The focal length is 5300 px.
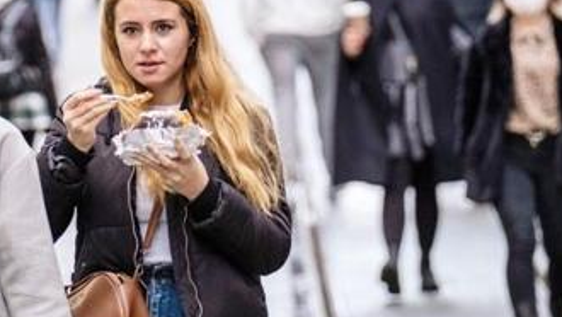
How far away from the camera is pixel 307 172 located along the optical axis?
3165 centimetres

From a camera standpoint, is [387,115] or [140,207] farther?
[387,115]

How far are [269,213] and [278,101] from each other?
18.7 meters

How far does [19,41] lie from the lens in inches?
950

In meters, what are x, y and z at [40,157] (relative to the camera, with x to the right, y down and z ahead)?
(-0.50, 0.00, 10.99)

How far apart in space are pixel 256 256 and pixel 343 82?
13795 mm

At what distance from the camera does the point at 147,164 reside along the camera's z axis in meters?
10.4

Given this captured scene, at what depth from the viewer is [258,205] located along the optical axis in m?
11.0

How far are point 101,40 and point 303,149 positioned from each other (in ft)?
73.0

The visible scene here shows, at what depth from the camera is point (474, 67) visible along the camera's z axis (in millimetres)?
20551

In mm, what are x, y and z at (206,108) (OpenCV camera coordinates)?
(-156, -106, 11195)

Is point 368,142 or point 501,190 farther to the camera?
point 368,142

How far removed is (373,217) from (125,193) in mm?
17778

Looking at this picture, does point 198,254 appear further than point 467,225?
No

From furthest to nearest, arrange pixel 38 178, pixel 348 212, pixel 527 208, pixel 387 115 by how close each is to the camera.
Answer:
pixel 348 212 → pixel 387 115 → pixel 527 208 → pixel 38 178

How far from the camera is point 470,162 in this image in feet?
67.1

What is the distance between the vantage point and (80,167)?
10.9 m

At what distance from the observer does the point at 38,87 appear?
79.0ft

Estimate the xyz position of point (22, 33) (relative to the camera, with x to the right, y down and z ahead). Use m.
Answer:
(-1.17, -0.57, 24.13)

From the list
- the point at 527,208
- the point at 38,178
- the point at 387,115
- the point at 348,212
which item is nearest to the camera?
the point at 38,178

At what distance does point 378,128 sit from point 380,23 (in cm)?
48

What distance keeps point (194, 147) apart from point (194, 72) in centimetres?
88

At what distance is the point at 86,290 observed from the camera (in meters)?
10.8
